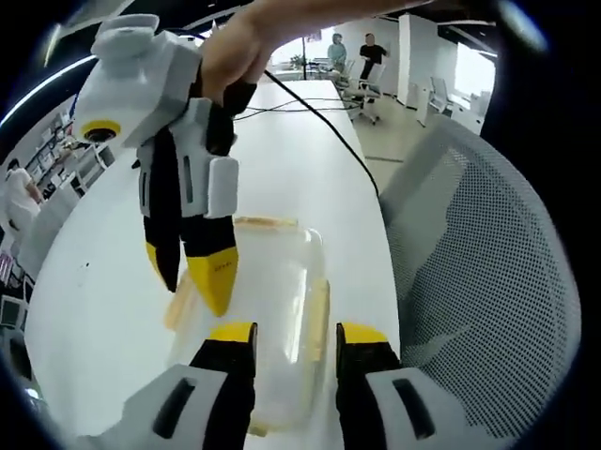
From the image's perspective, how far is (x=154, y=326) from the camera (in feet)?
0.603

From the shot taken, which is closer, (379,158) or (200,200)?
(200,200)

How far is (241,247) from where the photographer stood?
25.7 cm

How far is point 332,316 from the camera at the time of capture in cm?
19.2

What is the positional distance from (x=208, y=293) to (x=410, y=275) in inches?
9.34

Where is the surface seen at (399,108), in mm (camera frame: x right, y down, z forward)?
(2325, -2814, 3421)

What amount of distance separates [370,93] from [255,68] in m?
3.008

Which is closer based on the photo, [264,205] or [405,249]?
[405,249]

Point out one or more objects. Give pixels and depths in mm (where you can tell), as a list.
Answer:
- clear container (268, 319)
- latch (180, 305)
- grey mesh chair (488, 262)
- white desk (300, 159): 391 mm
- black cable (320, 116)

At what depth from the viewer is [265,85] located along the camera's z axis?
4.179 feet

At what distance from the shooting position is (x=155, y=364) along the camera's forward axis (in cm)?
15.1

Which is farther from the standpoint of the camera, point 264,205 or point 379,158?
point 379,158

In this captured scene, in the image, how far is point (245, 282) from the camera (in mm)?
224

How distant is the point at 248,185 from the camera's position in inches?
13.66

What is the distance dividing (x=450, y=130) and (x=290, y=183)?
27.0 centimetres

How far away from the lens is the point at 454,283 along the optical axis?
15.2 centimetres

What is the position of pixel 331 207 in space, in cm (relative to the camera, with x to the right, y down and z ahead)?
(5.2, -3.7, 29.4)

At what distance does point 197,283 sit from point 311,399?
0.148m
